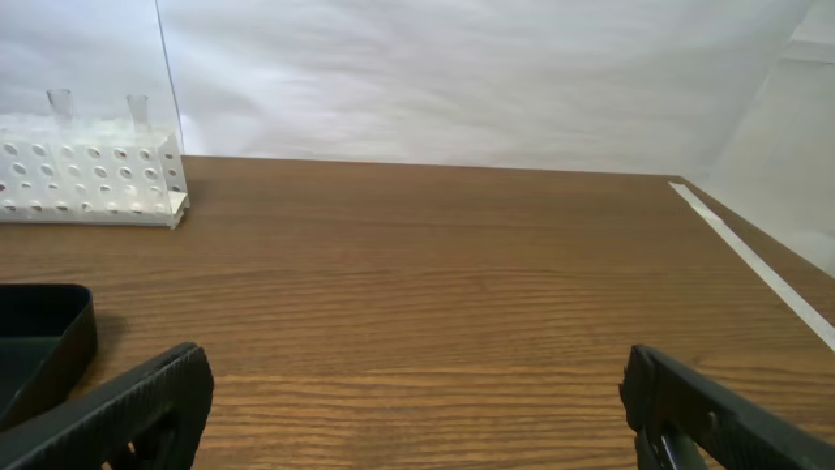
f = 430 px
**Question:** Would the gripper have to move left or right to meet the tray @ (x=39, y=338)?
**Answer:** It's left for the tray @ (x=39, y=338).

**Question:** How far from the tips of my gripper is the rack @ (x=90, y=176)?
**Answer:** Close to 44.2 centimetres.

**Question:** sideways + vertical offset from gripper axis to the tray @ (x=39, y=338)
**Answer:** It's 27.2 centimetres to the left and 13.3 centimetres down in the gripper's frame.

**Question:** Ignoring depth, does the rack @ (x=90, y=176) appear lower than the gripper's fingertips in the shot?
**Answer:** No.

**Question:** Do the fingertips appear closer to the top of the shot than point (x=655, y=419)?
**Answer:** Yes.

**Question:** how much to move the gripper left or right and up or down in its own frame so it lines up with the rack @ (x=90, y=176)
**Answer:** To line the gripper up with the rack @ (x=90, y=176) in its own frame, it should move 31.4 centimetres to the left and 6.5 centimetres down.

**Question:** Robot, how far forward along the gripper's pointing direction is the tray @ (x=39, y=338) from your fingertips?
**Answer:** About 15.5 centimetres along the axis.

